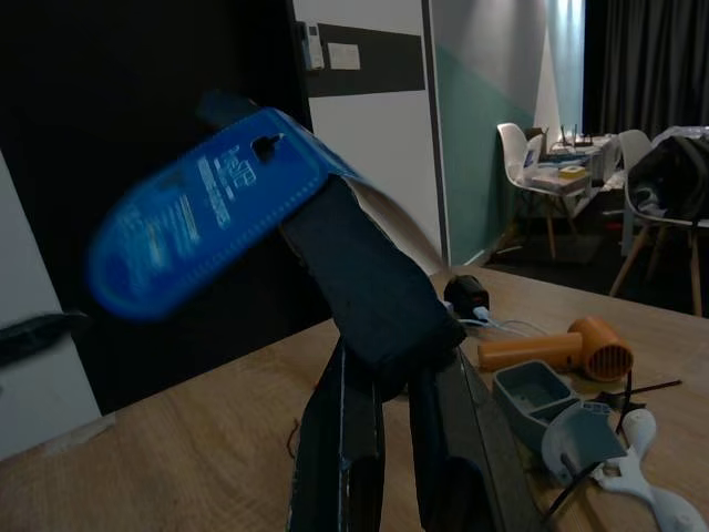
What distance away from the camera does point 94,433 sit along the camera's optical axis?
0.485 metres

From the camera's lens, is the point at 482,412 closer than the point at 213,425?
Yes

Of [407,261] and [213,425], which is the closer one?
[407,261]

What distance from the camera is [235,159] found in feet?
0.458

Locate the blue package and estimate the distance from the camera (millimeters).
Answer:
(212,204), 130 millimeters

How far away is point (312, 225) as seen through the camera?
106 mm

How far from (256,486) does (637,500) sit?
0.277 metres

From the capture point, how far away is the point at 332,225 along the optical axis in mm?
104

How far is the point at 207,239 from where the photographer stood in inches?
4.73

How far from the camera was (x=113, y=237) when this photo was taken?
0.134 metres

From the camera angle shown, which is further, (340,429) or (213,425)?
(213,425)

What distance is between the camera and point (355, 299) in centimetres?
8.6

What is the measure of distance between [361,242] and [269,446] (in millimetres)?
372

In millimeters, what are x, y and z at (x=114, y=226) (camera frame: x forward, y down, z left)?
(138, -10, 74)

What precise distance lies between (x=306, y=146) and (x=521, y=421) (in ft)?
1.025

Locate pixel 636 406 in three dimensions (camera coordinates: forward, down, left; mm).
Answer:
(389, 128, -246)

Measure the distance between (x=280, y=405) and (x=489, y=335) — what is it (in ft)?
0.896

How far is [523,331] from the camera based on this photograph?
1.905 ft
